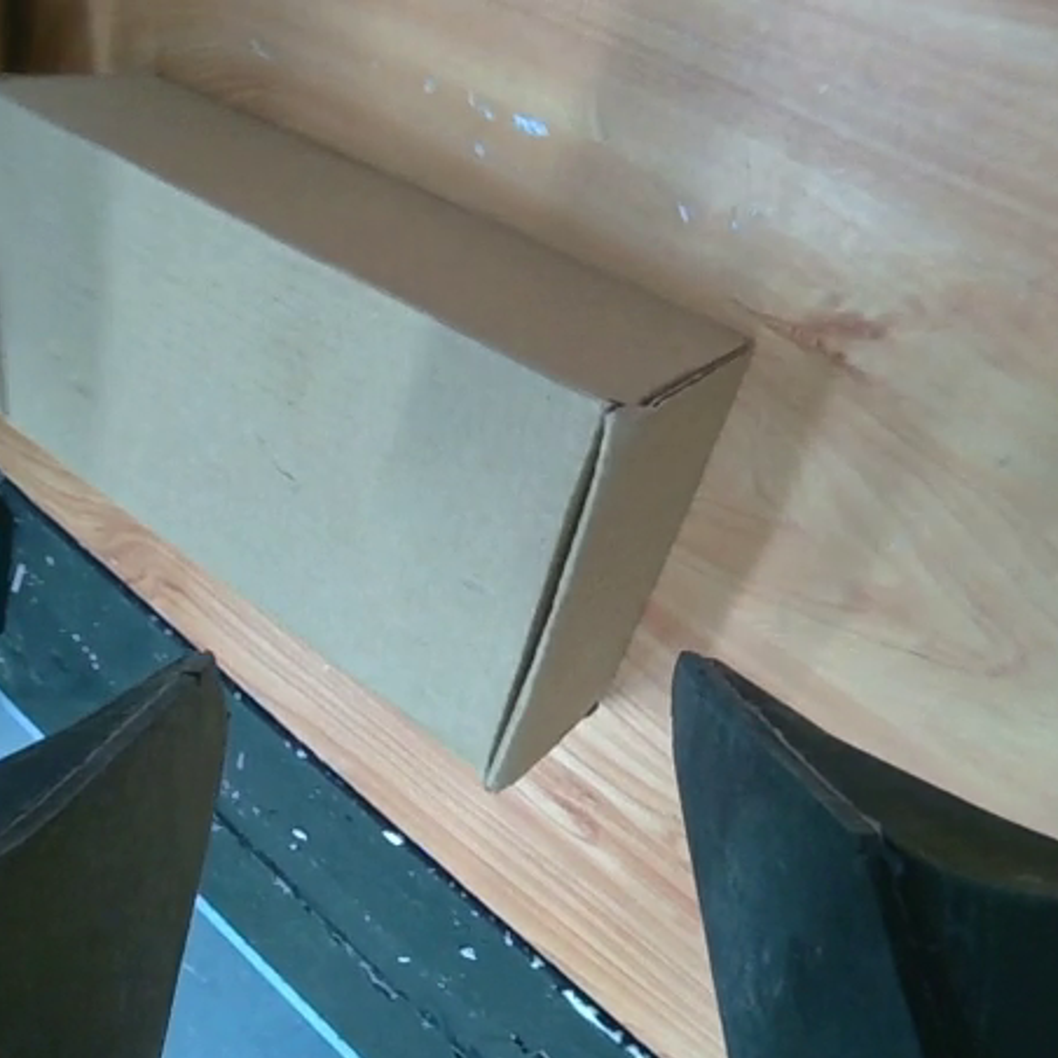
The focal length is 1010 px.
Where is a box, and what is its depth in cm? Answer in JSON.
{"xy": [396, 410], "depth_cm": 18.5}
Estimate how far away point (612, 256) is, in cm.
20.4
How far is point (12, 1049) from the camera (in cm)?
7.8
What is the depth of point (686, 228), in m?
0.192
